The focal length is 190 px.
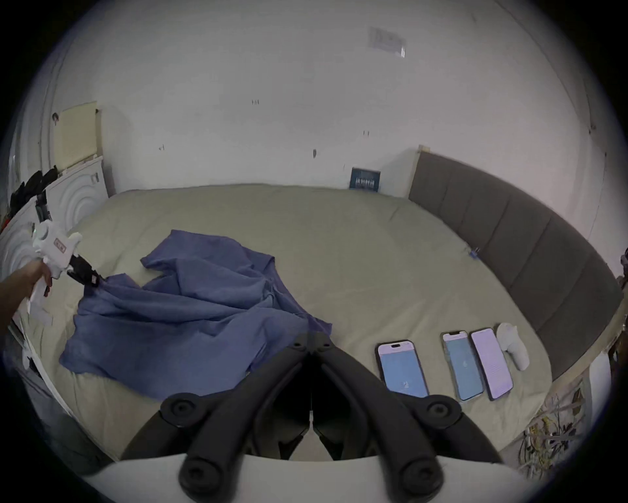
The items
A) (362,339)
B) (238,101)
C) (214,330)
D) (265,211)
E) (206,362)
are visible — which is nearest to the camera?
(206,362)

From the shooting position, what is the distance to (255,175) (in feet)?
3.168

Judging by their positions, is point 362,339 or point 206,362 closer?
point 206,362

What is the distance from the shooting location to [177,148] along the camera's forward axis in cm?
80.5

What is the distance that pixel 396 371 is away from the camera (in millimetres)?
230

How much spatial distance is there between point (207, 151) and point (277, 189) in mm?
501

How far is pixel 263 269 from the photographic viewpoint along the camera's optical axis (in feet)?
1.241

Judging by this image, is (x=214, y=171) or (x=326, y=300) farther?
(x=214, y=171)

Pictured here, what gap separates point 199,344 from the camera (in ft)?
0.679

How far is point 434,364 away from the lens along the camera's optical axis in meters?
0.235

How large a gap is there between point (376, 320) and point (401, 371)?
0.343 ft

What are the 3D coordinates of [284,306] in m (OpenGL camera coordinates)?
(-0.050, -0.092, -0.303)

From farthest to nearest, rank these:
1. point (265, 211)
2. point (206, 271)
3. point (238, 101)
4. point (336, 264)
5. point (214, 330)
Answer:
point (238, 101) → point (265, 211) → point (336, 264) → point (206, 271) → point (214, 330)

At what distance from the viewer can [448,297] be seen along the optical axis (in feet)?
1.147

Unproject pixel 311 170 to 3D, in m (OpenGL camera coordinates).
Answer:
(-0.013, 0.455, -0.975)

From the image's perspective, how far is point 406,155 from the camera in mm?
927

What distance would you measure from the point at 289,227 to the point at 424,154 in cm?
85.0

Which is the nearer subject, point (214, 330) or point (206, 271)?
point (214, 330)

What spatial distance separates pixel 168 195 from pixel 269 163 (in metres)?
0.589

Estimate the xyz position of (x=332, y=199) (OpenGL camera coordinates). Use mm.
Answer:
(83, 232, -802)

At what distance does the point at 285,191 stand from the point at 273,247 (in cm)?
48.5

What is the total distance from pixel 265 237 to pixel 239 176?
2.199ft

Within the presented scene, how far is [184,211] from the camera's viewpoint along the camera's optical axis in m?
0.607
